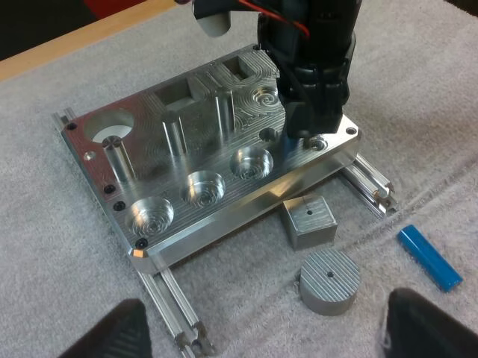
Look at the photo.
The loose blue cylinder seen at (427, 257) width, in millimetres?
Roughly 18 mm.
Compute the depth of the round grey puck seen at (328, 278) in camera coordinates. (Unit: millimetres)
It's roughly 379 mm from the lens.
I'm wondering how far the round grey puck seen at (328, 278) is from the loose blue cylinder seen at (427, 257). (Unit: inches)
That's roughly 3.7 in.
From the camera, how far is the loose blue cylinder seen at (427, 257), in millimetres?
About 404 mm from the camera.
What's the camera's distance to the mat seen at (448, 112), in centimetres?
Approximately 53.2 cm.
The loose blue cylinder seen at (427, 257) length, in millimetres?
Best guess, 65 mm.
